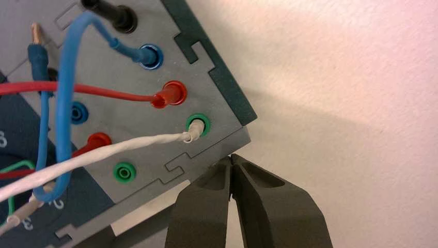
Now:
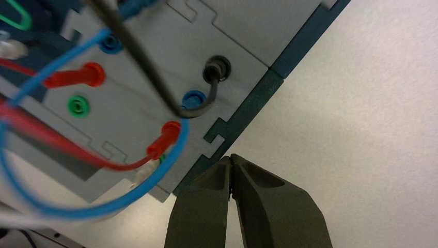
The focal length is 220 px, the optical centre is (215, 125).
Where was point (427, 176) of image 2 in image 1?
hidden
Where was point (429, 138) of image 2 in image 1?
[273, 155]
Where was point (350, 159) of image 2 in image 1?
hidden
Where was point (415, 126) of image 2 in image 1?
[258, 148]
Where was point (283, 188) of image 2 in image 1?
on the gripper
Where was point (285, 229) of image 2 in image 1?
on the gripper
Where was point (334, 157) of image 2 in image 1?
hidden
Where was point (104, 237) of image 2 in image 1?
out of view
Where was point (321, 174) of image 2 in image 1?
hidden
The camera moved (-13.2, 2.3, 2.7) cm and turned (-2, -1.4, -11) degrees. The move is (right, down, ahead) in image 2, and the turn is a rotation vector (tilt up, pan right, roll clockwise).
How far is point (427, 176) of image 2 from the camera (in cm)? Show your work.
In image 1: hidden, so can't triangulate
Depth ≈ 20.3 cm
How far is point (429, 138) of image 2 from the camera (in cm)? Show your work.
In image 1: (273, 155)
Lens distortion: small
With the camera's turn undone = (273, 155) rotated by (2, 1.4, 11) degrees = (272, 158)
Disparity in x = 272 − 429 = -157 px
Pixels from centre = 272 − 215 = 57 px
Depth = (focal length × move right − pixels from centre × move ahead) ÷ disparity = (220 × (-13.2) − 57 × 2.7) ÷ (-157) = (-2904 − 153.9) ÷ (-157) = -3057.9 ÷ (-157) = 19.5 cm
